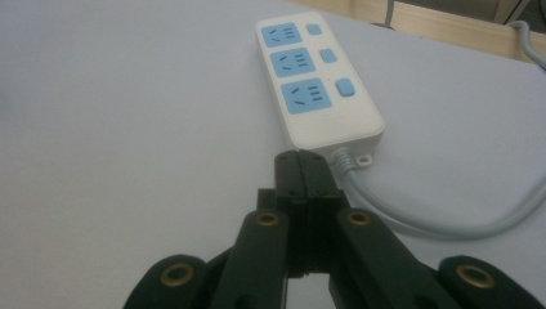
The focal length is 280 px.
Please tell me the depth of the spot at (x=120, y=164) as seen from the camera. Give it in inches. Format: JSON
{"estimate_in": 9.1}
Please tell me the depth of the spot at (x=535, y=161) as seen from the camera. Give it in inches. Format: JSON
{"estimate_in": 8.3}
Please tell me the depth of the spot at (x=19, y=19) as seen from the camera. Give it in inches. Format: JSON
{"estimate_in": 14.1}
